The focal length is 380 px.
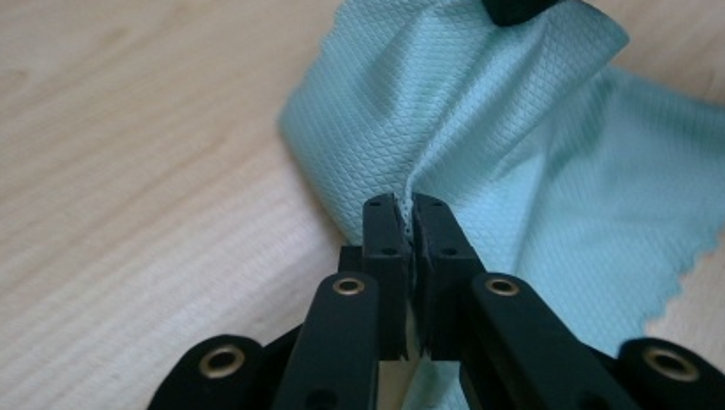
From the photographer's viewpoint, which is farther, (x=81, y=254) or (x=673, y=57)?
(x=673, y=57)

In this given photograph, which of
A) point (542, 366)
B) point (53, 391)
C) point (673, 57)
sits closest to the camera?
point (542, 366)

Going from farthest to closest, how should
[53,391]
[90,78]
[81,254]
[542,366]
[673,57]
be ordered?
[673,57] → [90,78] → [81,254] → [53,391] → [542,366]

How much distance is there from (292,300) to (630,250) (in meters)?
0.138

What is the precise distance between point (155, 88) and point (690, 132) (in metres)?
0.263

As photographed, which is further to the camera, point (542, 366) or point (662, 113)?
point (662, 113)

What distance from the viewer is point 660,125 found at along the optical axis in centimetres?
18.7

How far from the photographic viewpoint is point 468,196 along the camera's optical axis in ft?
0.443

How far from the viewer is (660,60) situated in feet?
0.709

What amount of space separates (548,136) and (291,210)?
117mm

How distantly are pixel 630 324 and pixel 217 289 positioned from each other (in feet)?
0.502

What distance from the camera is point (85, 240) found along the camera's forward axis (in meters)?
0.144

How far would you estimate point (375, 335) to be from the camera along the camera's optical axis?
0.059 meters

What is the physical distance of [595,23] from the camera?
123 millimetres

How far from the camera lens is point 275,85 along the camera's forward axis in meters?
0.189

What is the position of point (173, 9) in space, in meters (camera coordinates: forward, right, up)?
(0.212, -0.105, 0.109)

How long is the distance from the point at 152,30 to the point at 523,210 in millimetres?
205

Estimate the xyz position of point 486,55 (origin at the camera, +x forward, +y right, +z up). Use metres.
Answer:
(0.129, 0.042, 0.051)

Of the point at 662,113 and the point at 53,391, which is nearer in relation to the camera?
the point at 53,391

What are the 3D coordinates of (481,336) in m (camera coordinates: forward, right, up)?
(0.065, 0.020, -0.023)

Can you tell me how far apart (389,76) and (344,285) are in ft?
0.293

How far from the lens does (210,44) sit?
20.0cm

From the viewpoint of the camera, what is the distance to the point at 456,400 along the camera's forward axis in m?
0.101
